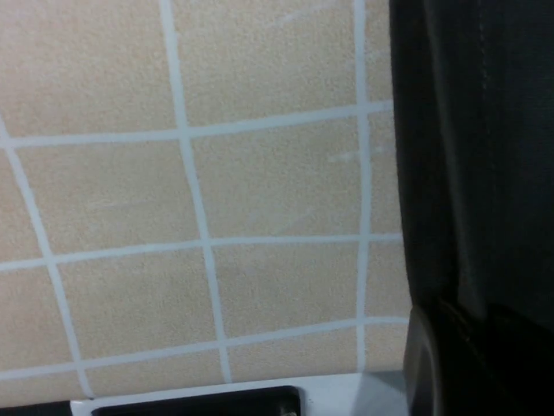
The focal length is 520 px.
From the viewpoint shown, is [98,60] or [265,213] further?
[265,213]

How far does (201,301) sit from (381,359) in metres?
0.072

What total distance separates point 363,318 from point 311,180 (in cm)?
5.8

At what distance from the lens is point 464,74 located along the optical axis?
13.8 centimetres

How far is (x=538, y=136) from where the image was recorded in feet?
0.486

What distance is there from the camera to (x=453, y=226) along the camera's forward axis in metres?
0.145

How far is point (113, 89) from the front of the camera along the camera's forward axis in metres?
0.138

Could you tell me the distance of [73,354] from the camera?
0.587 ft

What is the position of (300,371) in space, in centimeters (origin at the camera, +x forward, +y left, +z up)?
(19.3, -0.9, -6.0)

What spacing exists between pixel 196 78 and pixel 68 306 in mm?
87

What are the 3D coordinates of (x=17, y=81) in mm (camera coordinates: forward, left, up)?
(134, 67, 33)

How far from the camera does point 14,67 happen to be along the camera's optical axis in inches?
5.23

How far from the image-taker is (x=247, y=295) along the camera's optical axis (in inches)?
6.85

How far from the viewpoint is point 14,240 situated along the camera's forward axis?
15.6 centimetres

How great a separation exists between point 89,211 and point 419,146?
3.80 inches

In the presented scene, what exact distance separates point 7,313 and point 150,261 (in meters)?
0.051

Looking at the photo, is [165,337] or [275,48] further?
[165,337]

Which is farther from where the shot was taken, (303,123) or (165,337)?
(165,337)

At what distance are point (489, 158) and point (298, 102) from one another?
0.055 metres

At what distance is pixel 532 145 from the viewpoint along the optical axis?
0.488 feet

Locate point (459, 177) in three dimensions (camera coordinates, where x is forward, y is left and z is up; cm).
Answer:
(14.4, -4.9, 0.8)
